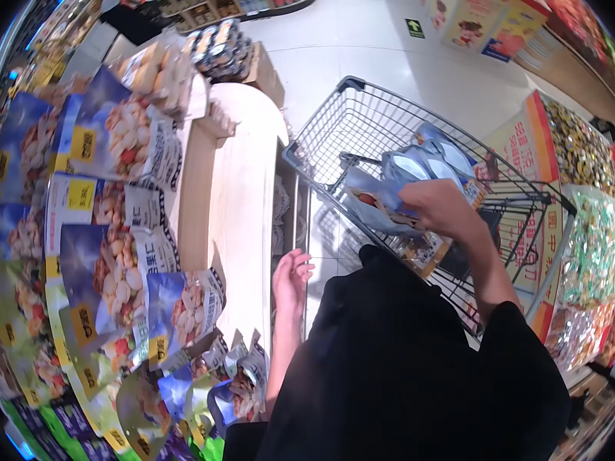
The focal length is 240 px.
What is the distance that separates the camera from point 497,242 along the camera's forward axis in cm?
89.3

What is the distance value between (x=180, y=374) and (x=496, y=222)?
968mm

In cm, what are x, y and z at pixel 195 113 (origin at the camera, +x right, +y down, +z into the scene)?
(-28.9, -30.5, 51.0)

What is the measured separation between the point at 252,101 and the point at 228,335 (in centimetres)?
85.5

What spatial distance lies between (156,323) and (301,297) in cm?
30.7

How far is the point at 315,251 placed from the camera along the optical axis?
1.334 m

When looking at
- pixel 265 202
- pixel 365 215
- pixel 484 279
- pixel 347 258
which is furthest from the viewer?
pixel 347 258

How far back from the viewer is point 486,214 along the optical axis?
622 millimetres

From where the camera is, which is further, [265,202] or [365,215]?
[265,202]

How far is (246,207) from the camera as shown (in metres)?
0.649

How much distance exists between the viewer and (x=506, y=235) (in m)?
0.830

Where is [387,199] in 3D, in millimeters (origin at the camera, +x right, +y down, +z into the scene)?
(123, -48, 350)

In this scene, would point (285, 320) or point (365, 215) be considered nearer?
point (285, 320)

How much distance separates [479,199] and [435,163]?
26.9 cm

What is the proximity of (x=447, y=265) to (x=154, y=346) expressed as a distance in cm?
84.6

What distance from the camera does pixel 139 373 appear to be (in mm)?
310

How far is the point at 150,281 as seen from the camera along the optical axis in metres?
0.352

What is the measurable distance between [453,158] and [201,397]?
89.1 cm

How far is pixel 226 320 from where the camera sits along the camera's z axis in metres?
0.640

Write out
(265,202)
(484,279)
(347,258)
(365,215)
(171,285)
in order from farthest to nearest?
(347,258) > (265,202) > (365,215) > (171,285) > (484,279)

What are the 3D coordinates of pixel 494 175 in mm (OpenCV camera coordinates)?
(969, -289, 915)

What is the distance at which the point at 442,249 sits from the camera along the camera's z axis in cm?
71.2
